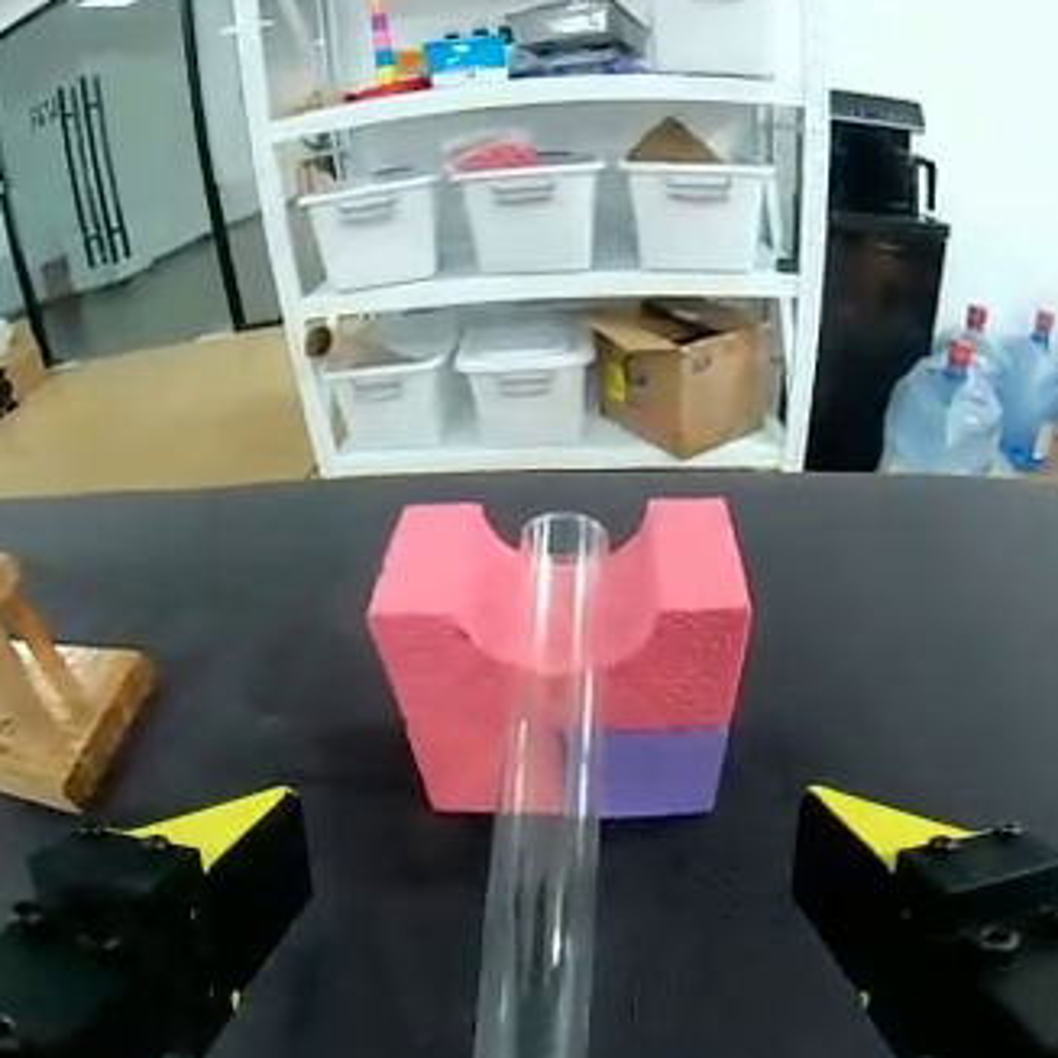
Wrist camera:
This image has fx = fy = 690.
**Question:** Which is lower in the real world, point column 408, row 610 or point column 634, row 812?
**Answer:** Point column 634, row 812.

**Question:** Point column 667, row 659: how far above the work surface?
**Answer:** Around 6.5 cm.

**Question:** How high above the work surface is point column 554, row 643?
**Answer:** Around 6.9 cm.

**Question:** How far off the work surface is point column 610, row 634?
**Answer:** Around 6.9 cm.

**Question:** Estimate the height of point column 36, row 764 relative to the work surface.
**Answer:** Around 1.6 cm.

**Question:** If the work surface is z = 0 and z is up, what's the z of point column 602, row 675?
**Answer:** Around 6.1 cm.

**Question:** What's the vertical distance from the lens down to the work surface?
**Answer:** Around 17.2 cm.

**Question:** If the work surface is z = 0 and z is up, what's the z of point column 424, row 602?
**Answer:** Around 7.9 cm.

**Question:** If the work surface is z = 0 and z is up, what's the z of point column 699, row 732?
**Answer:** Around 3.8 cm.

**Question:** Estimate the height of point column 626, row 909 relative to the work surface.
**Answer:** Around 0.0 cm.

